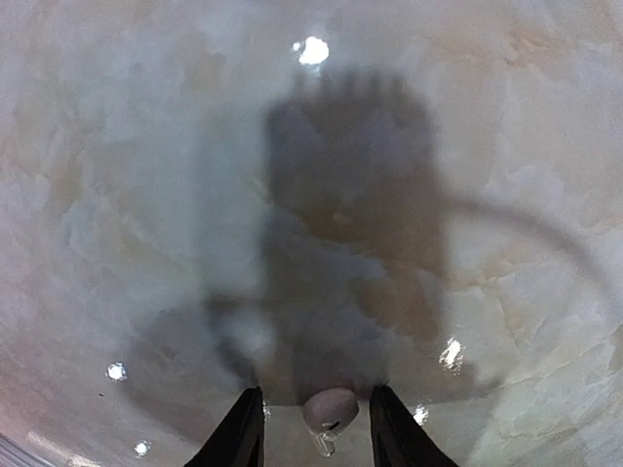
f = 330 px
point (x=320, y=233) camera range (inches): 3.0
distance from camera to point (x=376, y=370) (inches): 3.5
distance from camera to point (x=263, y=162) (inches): 2.8
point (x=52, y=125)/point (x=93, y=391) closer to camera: point (x=52, y=125)
